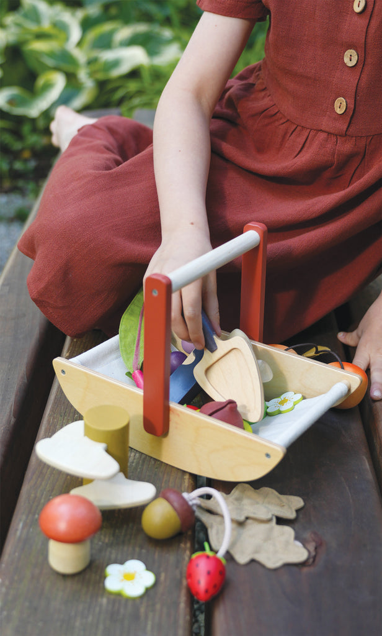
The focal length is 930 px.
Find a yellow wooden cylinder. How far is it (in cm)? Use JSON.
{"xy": [110, 431], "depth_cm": 77.1}
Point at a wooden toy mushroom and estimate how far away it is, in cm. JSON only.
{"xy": [69, 531], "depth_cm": 71.3}
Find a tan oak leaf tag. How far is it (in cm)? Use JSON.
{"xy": [255, 504], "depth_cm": 81.1}
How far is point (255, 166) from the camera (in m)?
1.064
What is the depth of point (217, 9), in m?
1.033
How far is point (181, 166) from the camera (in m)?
0.979
